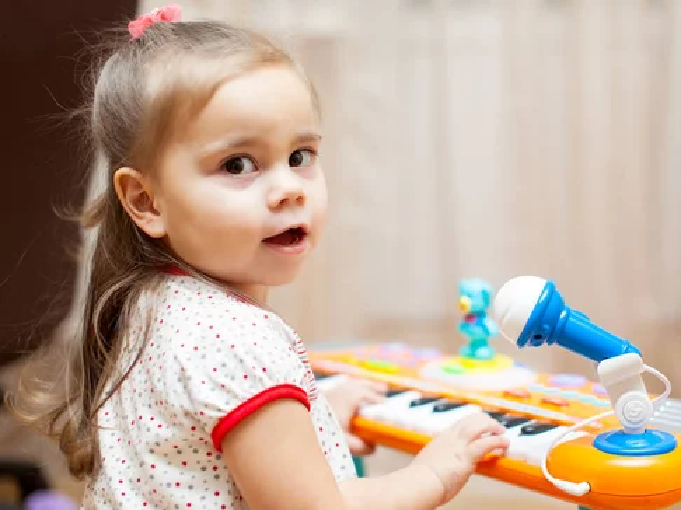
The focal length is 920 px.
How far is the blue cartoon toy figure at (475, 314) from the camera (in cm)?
103.3
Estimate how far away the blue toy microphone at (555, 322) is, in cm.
67.5
